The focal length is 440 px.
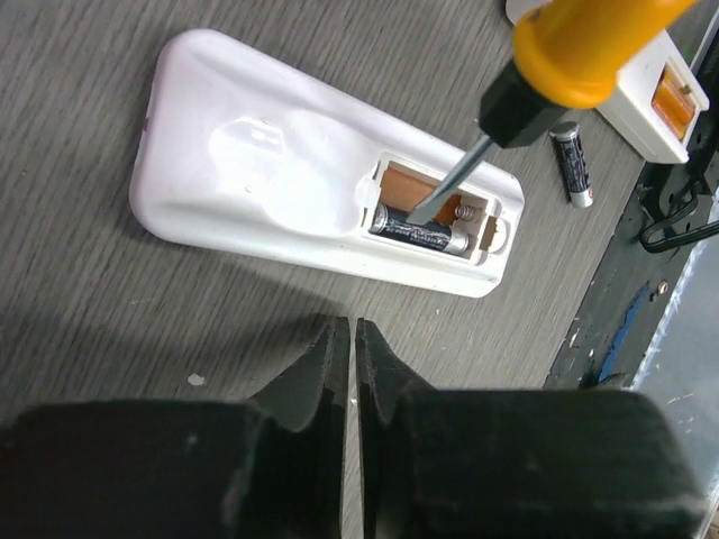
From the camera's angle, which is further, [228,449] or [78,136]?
[78,136]

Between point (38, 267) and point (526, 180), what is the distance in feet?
0.582

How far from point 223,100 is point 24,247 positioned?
55 millimetres

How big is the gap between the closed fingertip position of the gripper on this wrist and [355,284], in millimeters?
15

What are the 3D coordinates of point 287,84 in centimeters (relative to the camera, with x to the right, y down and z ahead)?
(-1.8, -4.6, 10.8)

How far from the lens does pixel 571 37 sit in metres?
0.062

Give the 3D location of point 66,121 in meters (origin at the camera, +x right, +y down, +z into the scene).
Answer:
(-0.065, -0.033, 0.096)

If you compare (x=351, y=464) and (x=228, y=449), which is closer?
(x=228, y=449)

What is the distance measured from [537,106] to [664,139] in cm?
19.3

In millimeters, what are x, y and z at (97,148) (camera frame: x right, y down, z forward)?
(-61, -28, 101)

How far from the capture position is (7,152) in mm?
92

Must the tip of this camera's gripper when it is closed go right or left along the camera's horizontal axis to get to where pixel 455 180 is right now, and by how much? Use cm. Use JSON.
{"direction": "right", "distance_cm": 2.6}

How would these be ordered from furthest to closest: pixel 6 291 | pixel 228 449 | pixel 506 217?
pixel 506 217 > pixel 6 291 > pixel 228 449

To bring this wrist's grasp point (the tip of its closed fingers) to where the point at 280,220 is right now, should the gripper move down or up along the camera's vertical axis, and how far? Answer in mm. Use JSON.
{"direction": "up", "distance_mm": 31}

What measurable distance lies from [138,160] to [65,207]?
0.022 metres

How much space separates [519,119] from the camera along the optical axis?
77 millimetres

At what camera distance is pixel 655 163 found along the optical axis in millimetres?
255

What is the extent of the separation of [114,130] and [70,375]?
61mm

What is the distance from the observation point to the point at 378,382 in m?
0.088

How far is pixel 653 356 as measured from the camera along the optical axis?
0.324 m

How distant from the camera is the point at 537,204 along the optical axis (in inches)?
7.95

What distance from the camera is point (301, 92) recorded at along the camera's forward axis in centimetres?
11.0

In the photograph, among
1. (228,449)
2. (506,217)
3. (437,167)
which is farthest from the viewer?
(506,217)

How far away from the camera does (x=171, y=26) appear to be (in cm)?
10.3

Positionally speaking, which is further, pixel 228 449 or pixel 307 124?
pixel 307 124

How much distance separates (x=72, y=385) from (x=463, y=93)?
15.3 centimetres

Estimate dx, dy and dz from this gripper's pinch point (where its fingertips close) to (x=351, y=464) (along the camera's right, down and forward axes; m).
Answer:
(0.000, 0.058, 0.026)
